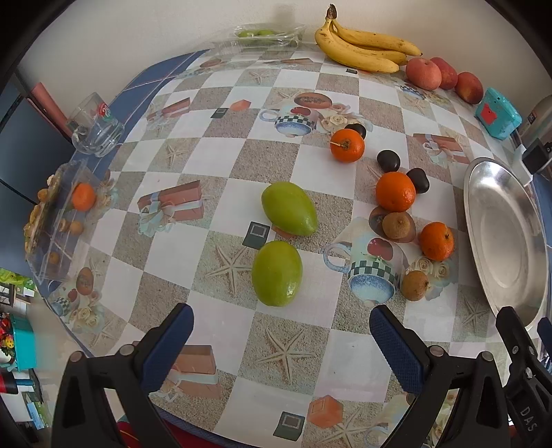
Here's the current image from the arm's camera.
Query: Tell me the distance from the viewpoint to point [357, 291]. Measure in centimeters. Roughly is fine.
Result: approx. 17 centimeters
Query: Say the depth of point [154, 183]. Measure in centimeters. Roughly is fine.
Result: approx. 23 centimeters
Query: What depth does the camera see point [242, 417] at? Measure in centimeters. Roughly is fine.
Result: approx. 14 centimeters
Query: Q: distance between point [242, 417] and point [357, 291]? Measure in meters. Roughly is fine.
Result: approx. 0.16 meters
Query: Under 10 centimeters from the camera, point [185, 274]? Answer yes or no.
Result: no
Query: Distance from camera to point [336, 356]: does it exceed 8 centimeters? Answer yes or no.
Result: yes
